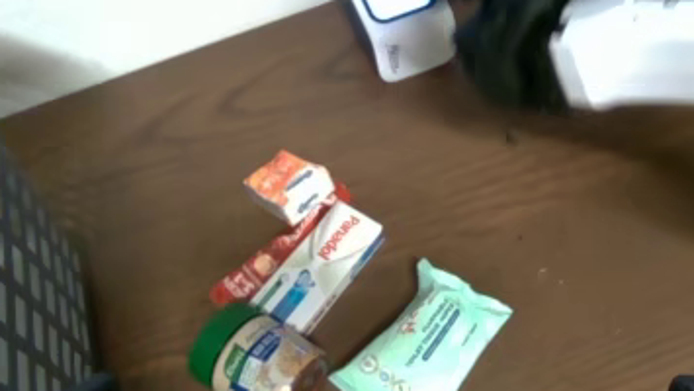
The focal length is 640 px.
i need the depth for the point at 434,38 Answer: approximately 63.8 cm
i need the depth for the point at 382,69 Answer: approximately 64.5 cm
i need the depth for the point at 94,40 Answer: approximately 68.4 cm
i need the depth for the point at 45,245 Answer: approximately 47.1 cm
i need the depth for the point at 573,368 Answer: approximately 48.4 cm
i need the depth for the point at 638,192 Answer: approximately 55.7 cm
